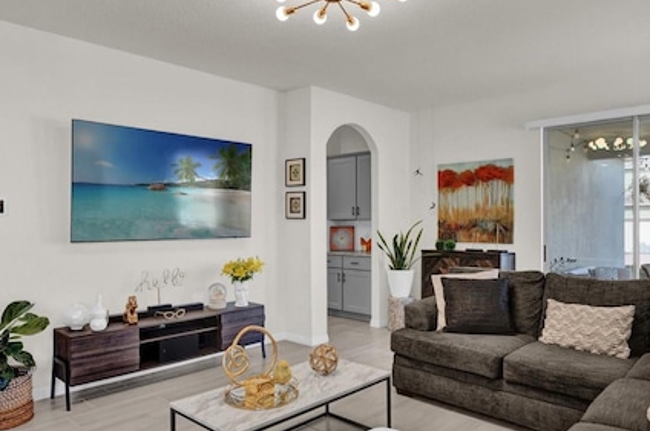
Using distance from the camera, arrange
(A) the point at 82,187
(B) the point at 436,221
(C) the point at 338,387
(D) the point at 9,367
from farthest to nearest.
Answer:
(B) the point at 436,221 > (A) the point at 82,187 > (D) the point at 9,367 > (C) the point at 338,387

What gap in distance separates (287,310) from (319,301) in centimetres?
41

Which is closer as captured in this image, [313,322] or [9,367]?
[9,367]

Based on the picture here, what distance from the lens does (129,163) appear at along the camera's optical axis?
4.07 m

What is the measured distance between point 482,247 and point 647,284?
2.69 m

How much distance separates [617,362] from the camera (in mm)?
2767

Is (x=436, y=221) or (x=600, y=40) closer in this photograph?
(x=600, y=40)

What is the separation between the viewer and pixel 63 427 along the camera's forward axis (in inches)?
123

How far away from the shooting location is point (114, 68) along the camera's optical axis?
413cm

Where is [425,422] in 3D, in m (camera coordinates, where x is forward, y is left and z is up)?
(3.08, -0.65, -1.33)

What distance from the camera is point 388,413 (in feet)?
9.39

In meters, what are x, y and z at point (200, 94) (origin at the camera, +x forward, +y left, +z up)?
(4.73, 1.19, 1.16)

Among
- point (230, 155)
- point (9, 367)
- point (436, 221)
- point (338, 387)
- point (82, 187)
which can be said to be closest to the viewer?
point (338, 387)

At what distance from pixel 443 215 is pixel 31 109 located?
14.8ft

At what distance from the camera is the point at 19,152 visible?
3.62 meters

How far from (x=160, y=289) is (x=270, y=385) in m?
2.34

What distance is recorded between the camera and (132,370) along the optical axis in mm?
3708

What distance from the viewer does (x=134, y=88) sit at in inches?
168

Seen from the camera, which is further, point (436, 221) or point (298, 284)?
point (436, 221)

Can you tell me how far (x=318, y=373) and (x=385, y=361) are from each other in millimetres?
1883

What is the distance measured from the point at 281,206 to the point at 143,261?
5.36 feet

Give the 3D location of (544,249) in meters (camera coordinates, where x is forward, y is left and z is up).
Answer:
(5.33, -2.44, -0.38)

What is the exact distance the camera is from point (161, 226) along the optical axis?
14.2 ft
